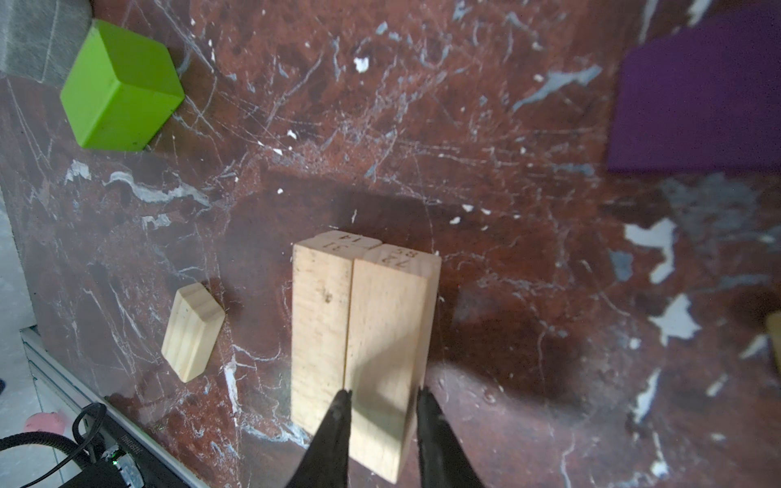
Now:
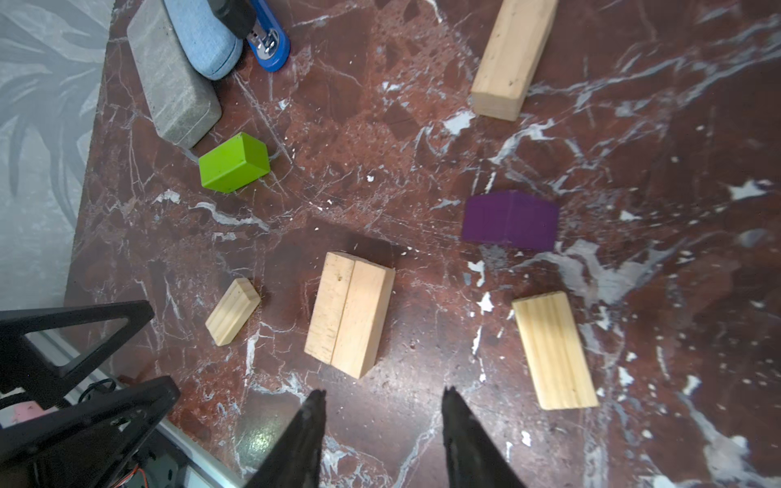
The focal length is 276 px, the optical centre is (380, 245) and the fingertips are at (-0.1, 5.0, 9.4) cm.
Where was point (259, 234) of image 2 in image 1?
[199, 213]
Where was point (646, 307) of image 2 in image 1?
out of view
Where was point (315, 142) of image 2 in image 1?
[241, 12]
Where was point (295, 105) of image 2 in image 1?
out of view
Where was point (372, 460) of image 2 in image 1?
out of view
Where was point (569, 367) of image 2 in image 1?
out of view
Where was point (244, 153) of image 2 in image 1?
[112, 65]
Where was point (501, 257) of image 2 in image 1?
[735, 204]
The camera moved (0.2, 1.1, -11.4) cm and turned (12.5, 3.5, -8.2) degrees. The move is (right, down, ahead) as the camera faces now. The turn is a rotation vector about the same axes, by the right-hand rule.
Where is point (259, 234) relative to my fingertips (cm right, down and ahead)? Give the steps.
In image 1: (199, 213)
Lens distortion: small
Without the rotation = (199, 213) rotated by (-12.5, -3.5, 8.2) degrees = (179, 246)
Shift in x = 179 − 259 = -80 px
Pixels from centre = 179 − 380 = -201 px
Depth = (focal length × move right − pixels from centre × move ahead) ÷ shift = (276 × 0.2 − (-201) × (-11.4)) ÷ (-80) = (55.2 − 2291.4) ÷ (-80) = -2236.2 ÷ (-80) = 28.0 cm
Right of the camera = (x − centre x) × depth ÷ focal length = (259 − 380) × 28.0 ÷ 276 = -12.3 cm
Down from the camera = (y − centre y) × depth ÷ focal length = (234 − 245) × 28.0 ÷ 276 = -1.1 cm
From the fingertips = (right, down, depth) − fingertips = (-12.3, -1.1, 28.0) − (-0.1, 5.0, 9.4) = (-12.2, -6.1, 18.6) cm
If I closed now, would that point be between the fingertips? no
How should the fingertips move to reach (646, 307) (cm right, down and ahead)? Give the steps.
In image 1: out of view, so can't triangulate
Depth by eye ≈ 15.7 cm
Right of the camera ≈ 15.3 cm
Down from the camera ≈ 3.3 cm
From the fingertips = (right, down, depth) − fingertips = (15.3, 3.3, 15.7) − (-0.1, 5.0, 9.4) = (15.4, -1.7, 6.3) cm
If I closed now, would that point be between the fingertips? no
